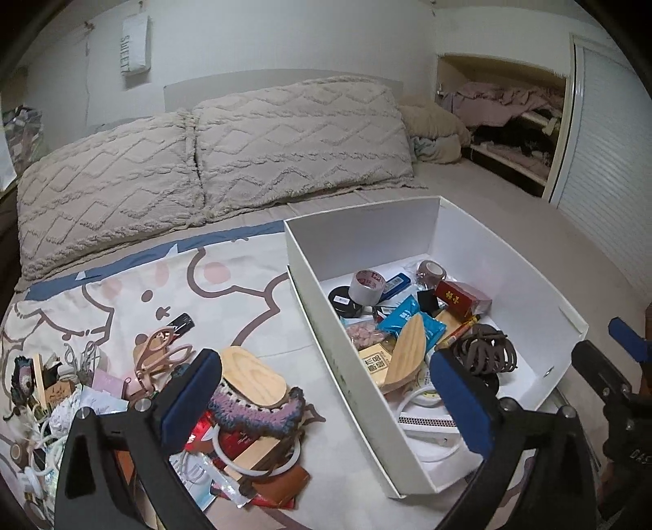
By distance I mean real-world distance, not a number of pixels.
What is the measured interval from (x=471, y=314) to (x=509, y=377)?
107mm

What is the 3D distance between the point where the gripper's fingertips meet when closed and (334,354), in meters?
0.092

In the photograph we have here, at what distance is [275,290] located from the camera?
37.1cm

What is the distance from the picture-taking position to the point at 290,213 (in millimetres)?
585

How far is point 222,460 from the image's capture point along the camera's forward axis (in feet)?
0.525

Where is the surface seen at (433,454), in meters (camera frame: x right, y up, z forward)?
(0.113, -0.178, 0.193)

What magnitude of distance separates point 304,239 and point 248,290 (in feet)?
0.390

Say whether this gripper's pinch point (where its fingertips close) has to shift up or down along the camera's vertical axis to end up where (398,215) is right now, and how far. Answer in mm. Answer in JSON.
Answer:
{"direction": "up", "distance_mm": 133}

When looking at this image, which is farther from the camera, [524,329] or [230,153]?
[230,153]

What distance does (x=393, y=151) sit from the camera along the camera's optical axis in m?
0.701

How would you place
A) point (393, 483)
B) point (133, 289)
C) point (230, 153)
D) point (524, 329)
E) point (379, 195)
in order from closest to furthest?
point (393, 483) → point (524, 329) → point (133, 289) → point (230, 153) → point (379, 195)

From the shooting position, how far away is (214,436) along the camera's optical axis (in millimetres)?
179

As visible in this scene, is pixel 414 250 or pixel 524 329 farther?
pixel 414 250

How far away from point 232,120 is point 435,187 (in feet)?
2.174

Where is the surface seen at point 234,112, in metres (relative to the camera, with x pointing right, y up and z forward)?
(-0.251, 0.471, 0.558)

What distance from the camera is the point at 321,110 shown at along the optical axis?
0.617m

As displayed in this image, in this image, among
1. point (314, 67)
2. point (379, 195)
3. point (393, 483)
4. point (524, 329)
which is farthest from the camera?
point (314, 67)

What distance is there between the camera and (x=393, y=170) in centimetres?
71.0

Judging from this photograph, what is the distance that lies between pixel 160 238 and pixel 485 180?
116.1 cm

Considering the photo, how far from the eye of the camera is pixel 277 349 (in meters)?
0.295

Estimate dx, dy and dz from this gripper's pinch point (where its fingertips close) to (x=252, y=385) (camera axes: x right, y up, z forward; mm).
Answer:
(-73, -73, 103)

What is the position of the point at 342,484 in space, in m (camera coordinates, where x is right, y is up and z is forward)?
(0.018, -0.192, 0.178)

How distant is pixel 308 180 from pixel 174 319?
1.572 feet

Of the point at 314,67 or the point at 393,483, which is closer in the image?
the point at 393,483

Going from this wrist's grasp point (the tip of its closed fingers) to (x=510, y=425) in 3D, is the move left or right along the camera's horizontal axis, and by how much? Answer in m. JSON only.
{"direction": "right", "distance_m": 0.059}

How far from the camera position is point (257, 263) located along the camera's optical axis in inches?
15.61

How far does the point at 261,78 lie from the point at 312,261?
0.978 meters
